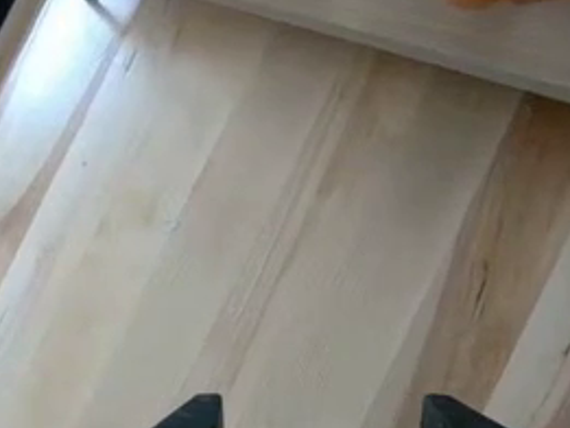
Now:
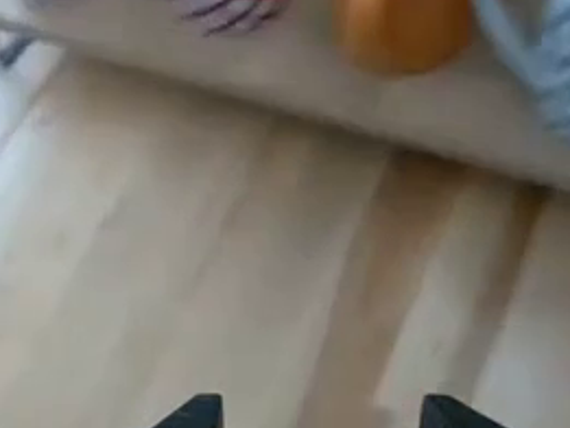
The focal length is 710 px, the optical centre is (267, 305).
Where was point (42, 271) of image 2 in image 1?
[135, 244]
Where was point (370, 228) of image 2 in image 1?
[493, 193]
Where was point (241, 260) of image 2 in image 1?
[340, 234]
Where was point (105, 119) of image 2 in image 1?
[194, 58]
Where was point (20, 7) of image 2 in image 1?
out of view
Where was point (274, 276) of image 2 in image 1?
[376, 254]
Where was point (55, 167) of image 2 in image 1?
[144, 120]
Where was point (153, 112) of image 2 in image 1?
[245, 46]
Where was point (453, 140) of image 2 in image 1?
out of view
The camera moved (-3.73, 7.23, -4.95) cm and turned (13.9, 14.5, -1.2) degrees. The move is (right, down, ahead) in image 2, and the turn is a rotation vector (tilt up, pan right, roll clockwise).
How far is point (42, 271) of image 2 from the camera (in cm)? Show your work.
Same point in image 1: (135, 244)
Lens distortion: small
With the camera's turn undone = (135, 244) rotated by (-13.9, -14.5, 1.2) degrees = (-68, 415)
Parallax in y = 415 - 271 = 144 px
Pixels from centre = 415 - 305 = 110 px
Depth = (focal length * move down - pixels from centre * move ahead) / parallax = (710 * 7.23 - 110 * (-4.95)) / 144 = (5133.3 - (-544.5)) / 144 = 5677.8 / 144 = 39.4 cm
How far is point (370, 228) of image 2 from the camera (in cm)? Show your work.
Same point in image 1: (493, 193)
Lens distortion: small
With the camera's turn undone = (493, 193) rotated by (-13.9, -14.5, 1.2) degrees = (305, 371)
Parallax in y = 371 - 228 = 143 px
Pixels from centre = 371 - 305 = 66 px
Depth = (focal length * move down - pixels from centre * move ahead) / parallax = (710 * 7.23 - 66 * (-4.95)) / 143 = (5133.3 - (-326.7)) / 143 = 5460 / 143 = 38.2 cm
